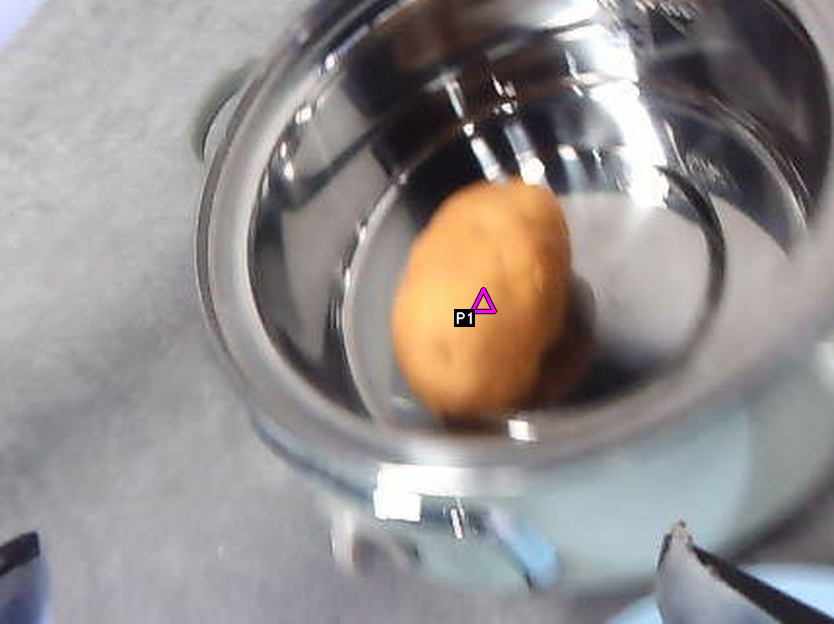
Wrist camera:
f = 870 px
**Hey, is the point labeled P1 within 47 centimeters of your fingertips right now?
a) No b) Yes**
b)

